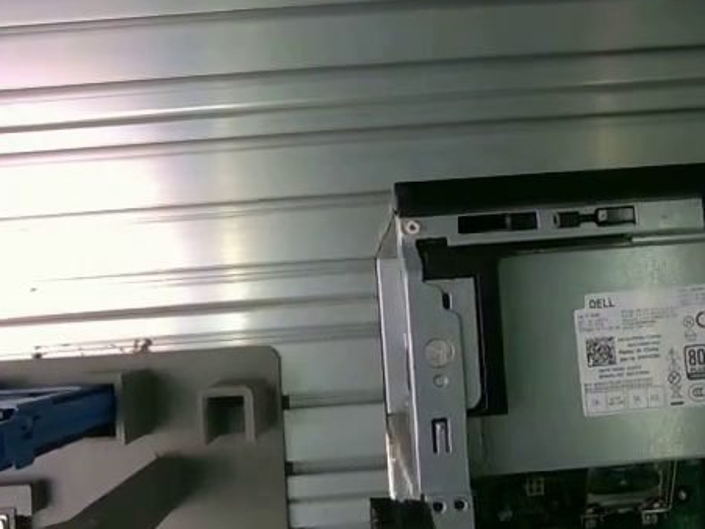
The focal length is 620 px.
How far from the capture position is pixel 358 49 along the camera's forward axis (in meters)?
0.39

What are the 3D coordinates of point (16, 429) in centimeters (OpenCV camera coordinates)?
(-12.8, 6.3, 23.1)

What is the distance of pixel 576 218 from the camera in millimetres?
207

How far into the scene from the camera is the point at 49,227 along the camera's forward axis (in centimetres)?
37.9

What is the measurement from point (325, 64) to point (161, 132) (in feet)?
0.36

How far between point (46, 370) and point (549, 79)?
353 mm

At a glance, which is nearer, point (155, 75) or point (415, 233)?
point (415, 233)

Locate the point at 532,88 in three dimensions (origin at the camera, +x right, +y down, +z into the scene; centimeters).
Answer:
(11.2, -10.9, 38.7)

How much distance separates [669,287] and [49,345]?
33.8cm

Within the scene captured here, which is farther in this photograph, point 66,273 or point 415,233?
point 66,273

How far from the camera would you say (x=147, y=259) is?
378 mm

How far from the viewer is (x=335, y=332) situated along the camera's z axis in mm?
374

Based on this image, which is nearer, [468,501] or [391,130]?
[468,501]

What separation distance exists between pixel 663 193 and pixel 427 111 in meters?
0.20

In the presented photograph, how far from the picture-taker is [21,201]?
0.38m

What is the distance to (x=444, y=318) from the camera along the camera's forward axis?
201mm

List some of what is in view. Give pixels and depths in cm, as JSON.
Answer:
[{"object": "disk", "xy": [0, 429], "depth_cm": 22.0}, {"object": "white sticker", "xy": [687, 351], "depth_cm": 21.4}, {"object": "grey box", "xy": [530, 379], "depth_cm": 21.3}, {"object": "grey holder", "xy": [172, 509], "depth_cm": 34.8}]

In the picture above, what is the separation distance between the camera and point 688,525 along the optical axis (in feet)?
1.13
